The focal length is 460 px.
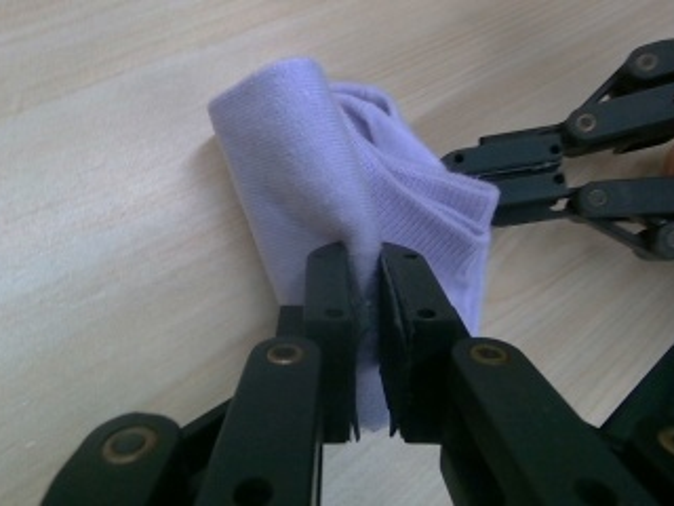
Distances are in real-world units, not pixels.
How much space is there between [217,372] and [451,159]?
0.305ft

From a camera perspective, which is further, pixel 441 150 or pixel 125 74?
pixel 441 150

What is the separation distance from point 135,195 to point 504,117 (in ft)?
0.466

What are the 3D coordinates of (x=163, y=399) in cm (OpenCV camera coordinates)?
(-4.8, 4.0, 12.3)

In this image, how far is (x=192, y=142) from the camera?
0.133 meters

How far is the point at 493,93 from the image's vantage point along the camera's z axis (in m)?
0.185

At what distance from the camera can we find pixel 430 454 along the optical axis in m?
0.154

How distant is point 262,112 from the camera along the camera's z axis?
91 mm

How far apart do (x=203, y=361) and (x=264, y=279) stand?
30 millimetres

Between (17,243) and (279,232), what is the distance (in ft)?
0.226

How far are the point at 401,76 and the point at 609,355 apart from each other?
14.3 cm

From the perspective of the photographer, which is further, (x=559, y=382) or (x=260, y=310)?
(x=559, y=382)

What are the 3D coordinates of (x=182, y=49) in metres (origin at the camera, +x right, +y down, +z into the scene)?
(-0.047, -0.061, 0.135)

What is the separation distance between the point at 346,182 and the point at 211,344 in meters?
0.067

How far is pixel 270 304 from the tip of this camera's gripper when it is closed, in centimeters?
3.6

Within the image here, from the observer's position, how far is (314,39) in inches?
6.05

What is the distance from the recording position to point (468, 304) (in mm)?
134

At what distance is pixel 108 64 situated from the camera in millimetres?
126

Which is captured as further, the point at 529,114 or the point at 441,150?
the point at 529,114

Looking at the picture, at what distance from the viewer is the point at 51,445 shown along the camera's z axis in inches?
4.38

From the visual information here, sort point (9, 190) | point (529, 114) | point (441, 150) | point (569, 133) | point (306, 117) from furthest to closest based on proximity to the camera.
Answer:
point (529, 114)
point (441, 150)
point (569, 133)
point (9, 190)
point (306, 117)

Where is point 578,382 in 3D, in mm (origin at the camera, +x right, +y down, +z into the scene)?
(96, 52, 186)

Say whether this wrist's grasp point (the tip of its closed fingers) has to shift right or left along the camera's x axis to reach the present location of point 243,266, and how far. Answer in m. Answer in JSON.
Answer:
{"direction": "left", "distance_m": 0.033}

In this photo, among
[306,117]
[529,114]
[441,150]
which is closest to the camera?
[306,117]

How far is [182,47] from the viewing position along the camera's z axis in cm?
13.5

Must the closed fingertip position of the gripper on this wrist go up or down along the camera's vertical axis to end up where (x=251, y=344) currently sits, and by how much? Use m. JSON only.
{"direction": "down", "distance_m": 0.020}

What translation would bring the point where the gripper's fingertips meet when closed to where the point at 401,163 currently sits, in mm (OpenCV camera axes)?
(12, -31, 8)
